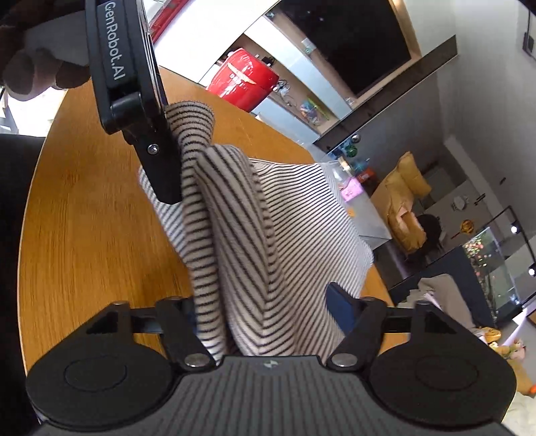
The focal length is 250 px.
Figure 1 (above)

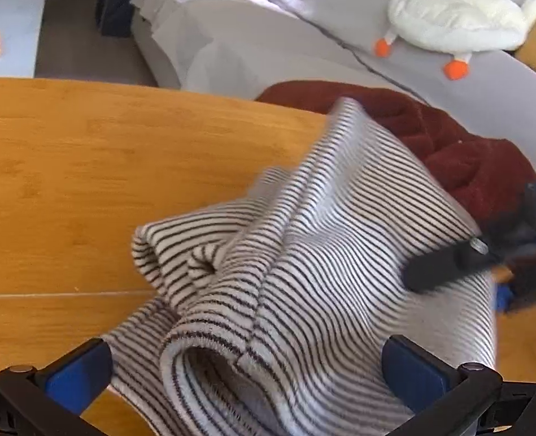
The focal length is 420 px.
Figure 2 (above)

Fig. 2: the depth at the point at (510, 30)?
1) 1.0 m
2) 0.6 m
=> 1
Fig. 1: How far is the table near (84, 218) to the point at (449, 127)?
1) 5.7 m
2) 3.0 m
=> 1
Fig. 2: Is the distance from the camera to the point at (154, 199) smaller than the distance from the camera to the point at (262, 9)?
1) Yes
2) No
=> 1
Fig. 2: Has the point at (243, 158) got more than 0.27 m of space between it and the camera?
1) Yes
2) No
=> 1
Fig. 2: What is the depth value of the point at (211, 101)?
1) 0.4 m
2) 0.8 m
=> 1
